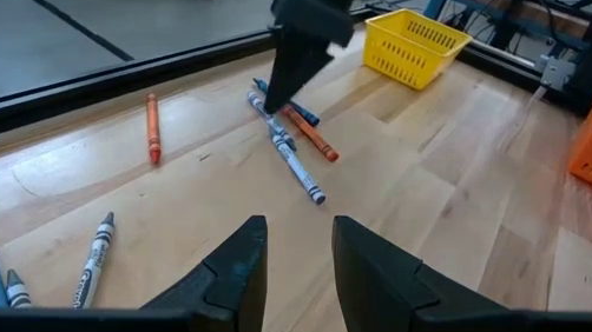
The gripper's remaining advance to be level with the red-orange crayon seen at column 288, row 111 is 27.7 centimeters.
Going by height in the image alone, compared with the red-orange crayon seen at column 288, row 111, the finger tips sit lower.
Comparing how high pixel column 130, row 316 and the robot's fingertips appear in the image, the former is lower.
